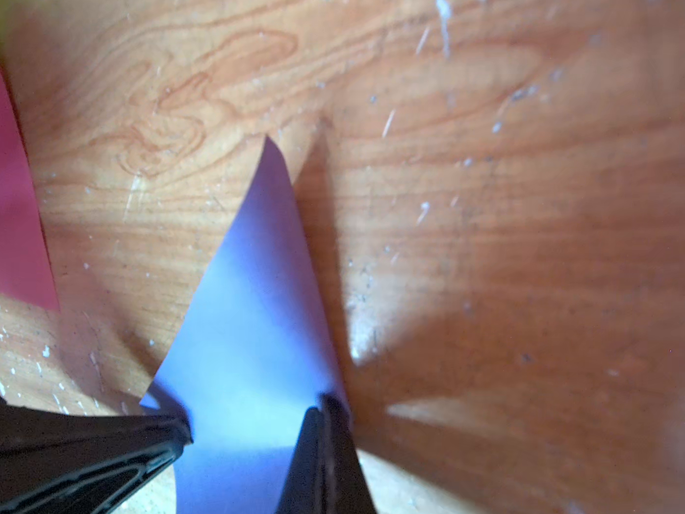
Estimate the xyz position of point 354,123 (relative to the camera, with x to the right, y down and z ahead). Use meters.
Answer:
(0.003, -0.030, 0.077)

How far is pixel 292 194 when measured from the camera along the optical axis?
87 millimetres

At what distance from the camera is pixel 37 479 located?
0.100 metres

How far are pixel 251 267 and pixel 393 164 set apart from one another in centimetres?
5.0

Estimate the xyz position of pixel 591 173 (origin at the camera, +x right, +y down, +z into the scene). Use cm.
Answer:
(4.5, -1.4, 6.1)

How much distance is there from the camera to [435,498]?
9.2 centimetres

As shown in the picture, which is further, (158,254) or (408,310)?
(158,254)

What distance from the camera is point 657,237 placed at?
0.060 m

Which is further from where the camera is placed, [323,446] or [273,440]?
[273,440]

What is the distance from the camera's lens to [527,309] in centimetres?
7.1

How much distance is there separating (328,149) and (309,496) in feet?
0.229

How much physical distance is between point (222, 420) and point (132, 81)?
0.376 ft

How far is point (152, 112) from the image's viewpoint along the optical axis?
10.3 centimetres

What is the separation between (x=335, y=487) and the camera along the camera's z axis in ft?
0.224

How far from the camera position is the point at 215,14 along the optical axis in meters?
0.085

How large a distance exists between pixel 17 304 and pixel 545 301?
10.19 inches

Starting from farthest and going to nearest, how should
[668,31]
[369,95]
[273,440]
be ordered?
[273,440], [369,95], [668,31]

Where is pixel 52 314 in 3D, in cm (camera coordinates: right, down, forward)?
(-15.3, 2.8, 16.7)

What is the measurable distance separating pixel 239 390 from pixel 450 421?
6.7 centimetres

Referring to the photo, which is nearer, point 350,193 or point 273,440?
point 350,193

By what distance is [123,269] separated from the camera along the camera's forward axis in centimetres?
13.0

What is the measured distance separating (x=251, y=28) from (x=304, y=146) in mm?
32

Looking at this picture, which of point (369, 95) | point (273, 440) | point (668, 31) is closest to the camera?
point (668, 31)
